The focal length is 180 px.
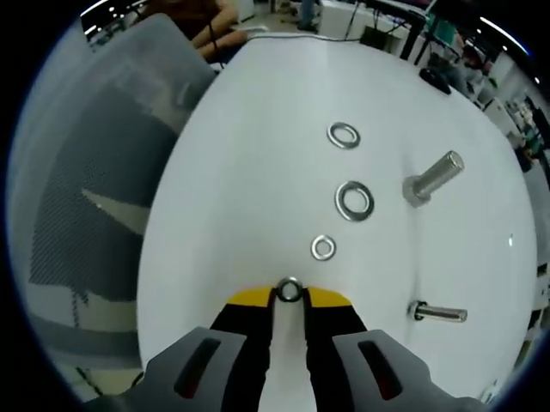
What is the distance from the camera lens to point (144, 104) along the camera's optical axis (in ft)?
0.470

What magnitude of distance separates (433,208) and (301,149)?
15.3 centimetres

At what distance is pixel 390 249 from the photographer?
131 mm

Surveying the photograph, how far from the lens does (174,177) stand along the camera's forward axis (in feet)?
0.505

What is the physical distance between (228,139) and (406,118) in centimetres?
23.3

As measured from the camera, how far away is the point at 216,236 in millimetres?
135

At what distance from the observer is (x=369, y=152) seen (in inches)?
6.41

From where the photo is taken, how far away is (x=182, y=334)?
0.350 feet

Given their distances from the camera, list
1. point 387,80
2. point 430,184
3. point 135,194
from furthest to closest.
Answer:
point 387,80
point 135,194
point 430,184

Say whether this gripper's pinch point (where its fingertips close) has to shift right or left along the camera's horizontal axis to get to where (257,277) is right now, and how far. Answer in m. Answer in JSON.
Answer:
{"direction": "left", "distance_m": 0.021}

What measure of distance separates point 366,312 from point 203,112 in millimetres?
263

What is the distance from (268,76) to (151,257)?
0.859 feet

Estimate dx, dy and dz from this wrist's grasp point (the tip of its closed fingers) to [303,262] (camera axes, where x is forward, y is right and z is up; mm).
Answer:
(3, 12, 23)

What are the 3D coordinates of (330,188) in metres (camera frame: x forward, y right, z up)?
(0.149, 0.041, 0.017)

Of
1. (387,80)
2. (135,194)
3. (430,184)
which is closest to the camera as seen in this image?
(430,184)

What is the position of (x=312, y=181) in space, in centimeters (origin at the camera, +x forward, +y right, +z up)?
(15.1, 2.6, 2.3)

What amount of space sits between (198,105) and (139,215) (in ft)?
0.505

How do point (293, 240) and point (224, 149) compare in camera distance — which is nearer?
point (293, 240)

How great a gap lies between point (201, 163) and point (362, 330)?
0.176 m

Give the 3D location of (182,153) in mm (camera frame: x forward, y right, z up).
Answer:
(164, -102, 58)

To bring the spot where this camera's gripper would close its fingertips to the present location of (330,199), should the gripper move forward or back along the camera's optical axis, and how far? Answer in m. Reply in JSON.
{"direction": "forward", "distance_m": 0.020}

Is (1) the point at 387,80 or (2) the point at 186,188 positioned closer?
(2) the point at 186,188

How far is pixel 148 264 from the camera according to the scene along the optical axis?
4.94 inches

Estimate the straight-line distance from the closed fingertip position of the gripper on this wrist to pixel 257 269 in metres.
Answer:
0.028

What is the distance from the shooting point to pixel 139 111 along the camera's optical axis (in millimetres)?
139

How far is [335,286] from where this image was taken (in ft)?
0.402
